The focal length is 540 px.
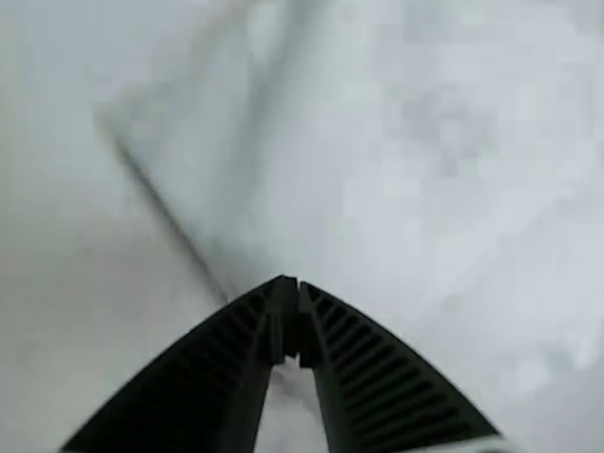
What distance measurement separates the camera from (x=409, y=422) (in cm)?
8.7

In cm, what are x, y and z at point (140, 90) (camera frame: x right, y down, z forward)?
(-5.4, -4.5, 18.3)

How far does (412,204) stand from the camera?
185mm

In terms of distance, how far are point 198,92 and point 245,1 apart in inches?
1.29

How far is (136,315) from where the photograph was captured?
19.5 centimetres

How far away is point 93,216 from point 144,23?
2.61 inches

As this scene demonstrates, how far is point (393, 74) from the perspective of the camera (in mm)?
175

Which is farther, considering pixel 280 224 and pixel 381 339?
pixel 280 224

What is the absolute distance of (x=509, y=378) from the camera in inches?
7.65

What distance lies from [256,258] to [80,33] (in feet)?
0.30

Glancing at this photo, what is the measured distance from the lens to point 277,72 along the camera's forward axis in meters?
0.18

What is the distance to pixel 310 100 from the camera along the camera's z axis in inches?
6.95

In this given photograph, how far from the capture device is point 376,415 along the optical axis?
90mm

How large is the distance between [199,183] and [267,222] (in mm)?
27

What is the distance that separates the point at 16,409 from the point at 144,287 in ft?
0.24

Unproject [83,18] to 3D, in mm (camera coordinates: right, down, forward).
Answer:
(-70, -67, 177)

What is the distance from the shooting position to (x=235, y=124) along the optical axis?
7.21 inches

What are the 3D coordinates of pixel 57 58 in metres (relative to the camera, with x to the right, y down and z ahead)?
(-0.080, -0.055, 0.181)

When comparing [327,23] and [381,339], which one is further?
[327,23]

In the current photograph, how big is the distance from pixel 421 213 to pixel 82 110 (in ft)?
0.39
